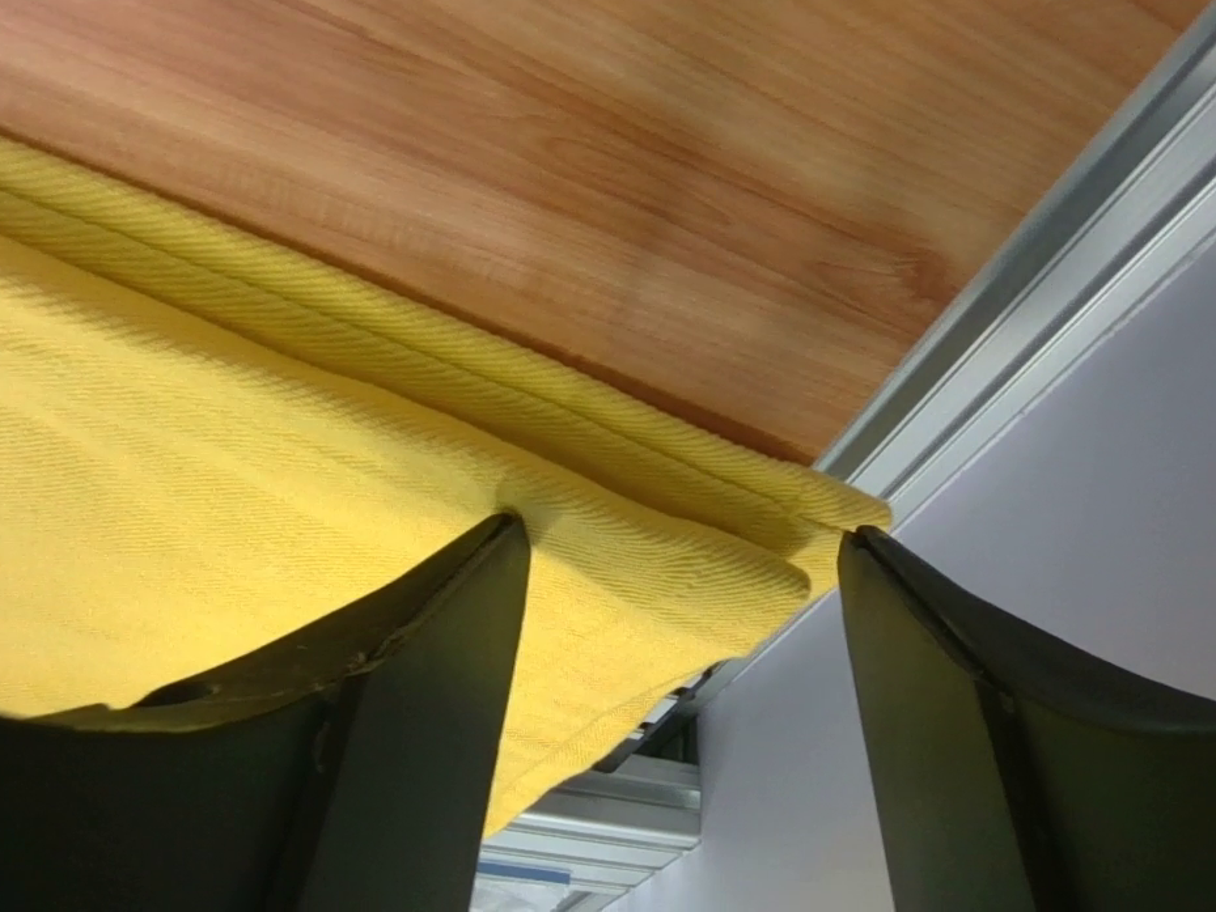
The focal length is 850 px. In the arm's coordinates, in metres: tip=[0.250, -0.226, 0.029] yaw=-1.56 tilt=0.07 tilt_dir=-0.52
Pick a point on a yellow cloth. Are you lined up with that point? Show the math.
Yellow cloth: pixel (186, 432)
Where the gripper would land: (680, 535)
Gap right in the image: about -0.081 m
Gap up in the image: about 0.023 m
Image right, in the arm's axes = (cos(yaw), sin(yaw)) = (cos(-1.56), sin(-1.56)) = (0.011, -1.000)
Image up, in the arm's axes = (-sin(yaw), cos(yaw)) = (1.000, 0.011)
Move = gap right * image right + gap up * image up = -0.081 * (0.011, -1.000) + 0.023 * (1.000, 0.011) = (0.022, 0.081) m
Goal = tip + move = (0.250, -0.226) + (0.022, 0.081) = (0.272, -0.145) m
Distance to move = sqrt(0.022^2 + 0.081^2) = 0.084 m
Lined up (within 0.02 m)? 0.084 >= 0.02, so no
